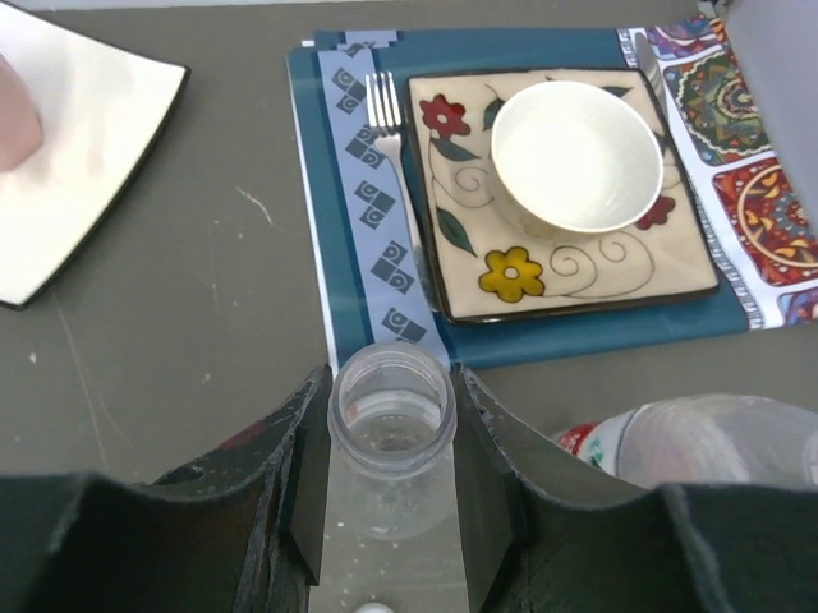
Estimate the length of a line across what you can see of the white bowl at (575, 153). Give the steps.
Actual span ≈ 11.3 cm
Opposite edges: (492, 157), (661, 157)
Span in pixels = 661 − 492 = 169 px
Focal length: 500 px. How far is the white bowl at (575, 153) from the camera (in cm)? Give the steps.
Depth = focal length × actual span / span in pixels = 500 × 11.3 / 169 = 33.4 cm
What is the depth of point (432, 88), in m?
0.402
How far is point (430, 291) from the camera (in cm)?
36.3
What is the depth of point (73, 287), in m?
0.342
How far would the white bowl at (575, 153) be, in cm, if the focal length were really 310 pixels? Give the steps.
Depth = focal length × actual span / span in pixels = 310 × 11.3 / 169 = 20.7 cm
